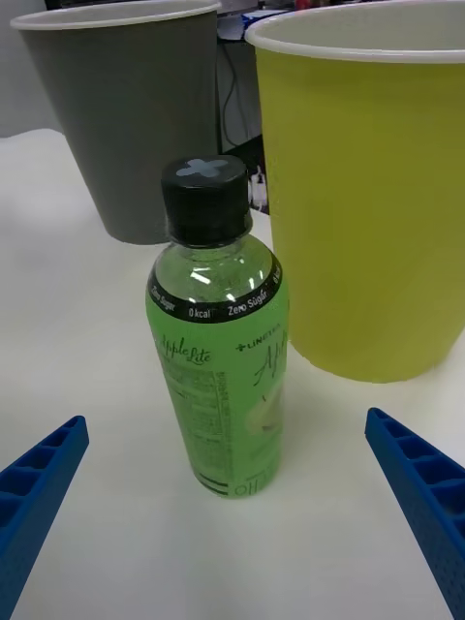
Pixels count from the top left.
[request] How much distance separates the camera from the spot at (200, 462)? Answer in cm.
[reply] 22.6 cm
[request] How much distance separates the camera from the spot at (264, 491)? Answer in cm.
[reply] 24.9 cm
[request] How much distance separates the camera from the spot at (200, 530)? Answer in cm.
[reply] 23.4 cm
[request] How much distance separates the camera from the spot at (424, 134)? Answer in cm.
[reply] 16.2 cm
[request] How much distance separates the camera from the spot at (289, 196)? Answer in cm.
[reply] 23.6 cm
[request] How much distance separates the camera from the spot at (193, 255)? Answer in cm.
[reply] 13.9 cm
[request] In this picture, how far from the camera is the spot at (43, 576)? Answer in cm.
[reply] 21.9 cm
